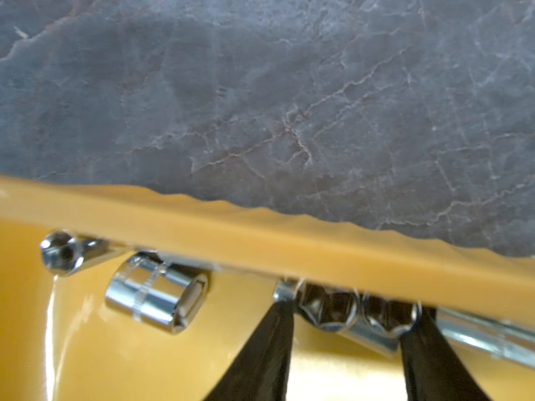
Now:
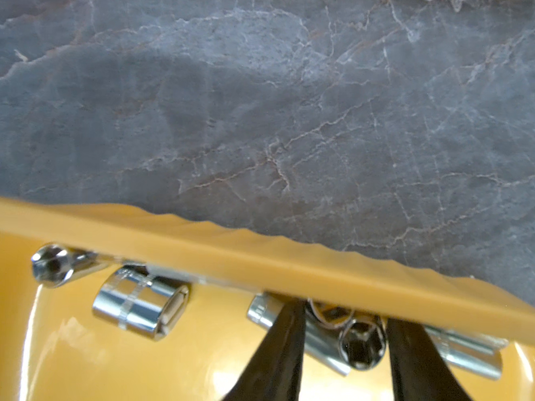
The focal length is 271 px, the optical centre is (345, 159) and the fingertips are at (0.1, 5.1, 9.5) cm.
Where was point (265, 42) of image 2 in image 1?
out of view
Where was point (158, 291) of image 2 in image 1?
[173, 280]
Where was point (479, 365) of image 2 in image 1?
out of view
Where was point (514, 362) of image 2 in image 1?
out of view
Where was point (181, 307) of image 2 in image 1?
[200, 297]
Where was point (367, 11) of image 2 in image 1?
out of view
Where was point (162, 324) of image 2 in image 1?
[179, 316]
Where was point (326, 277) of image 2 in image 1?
[359, 256]
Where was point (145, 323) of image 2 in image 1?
[160, 315]
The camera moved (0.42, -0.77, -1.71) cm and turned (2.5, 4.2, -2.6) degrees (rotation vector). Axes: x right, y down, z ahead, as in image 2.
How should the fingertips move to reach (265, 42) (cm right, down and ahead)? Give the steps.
In image 1: out of view, so can't triangulate
Depth ≈ 12.6 cm
Right of the camera ≈ -3.7 cm
Down from the camera ≈ -5.1 cm
Offset = (right, down, depth) - fingertips = (-3.7, -5.1, 12.6) - (0.1, 5.1, 9.5) = (-3.8, -10.2, 3.1) cm
Between the fingers? no
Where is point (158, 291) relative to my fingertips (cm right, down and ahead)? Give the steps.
In image 1: (173, 280)
Lens distortion: small
With the camera's turn undone = (173, 280) rotated by (-2.5, -4.2, 2.6) degrees = (134, 292)
Disparity in x = 134 - 158 = -24 px
Pixels from centre = 134 - 345 = -211 px
Depth = (focal length · move right - pixels from centre · move ahead) / disparity = (271 · 0.42 - (-211) · (-1.71)) / (-24) = (113.82 - 360.81) / (-24) = -246.99 / (-24) = 10.3 cm
Right of the camera ≈ -7.1 cm
Down from the camera ≈ 4.7 cm
Offset = (right, down, depth) - fingertips = (-7.1, 4.7, 10.3) - (0.1, 5.1, 9.5) = (-7.2, -0.4, 0.8) cm
Between the fingers? no
